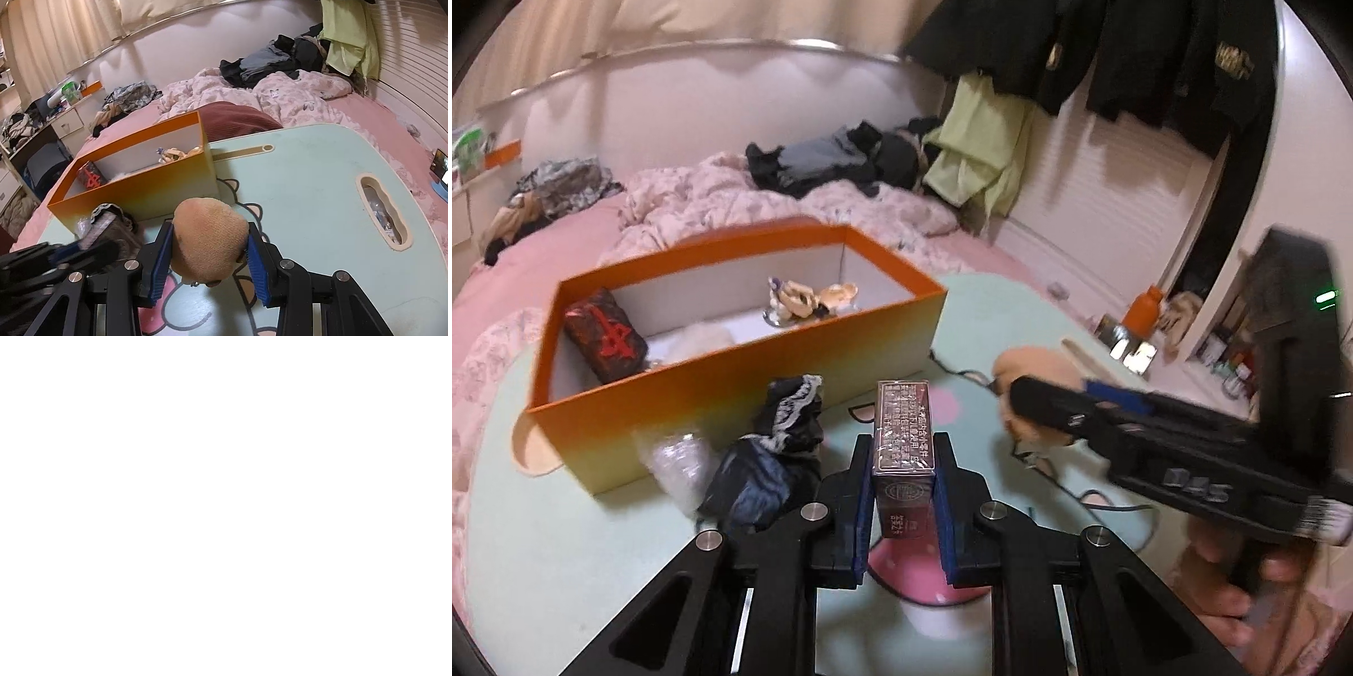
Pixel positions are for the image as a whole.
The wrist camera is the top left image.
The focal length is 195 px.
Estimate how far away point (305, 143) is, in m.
0.253
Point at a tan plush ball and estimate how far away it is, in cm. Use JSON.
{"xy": [210, 238], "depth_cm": 10.1}
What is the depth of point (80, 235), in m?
0.198
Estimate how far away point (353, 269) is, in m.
0.111
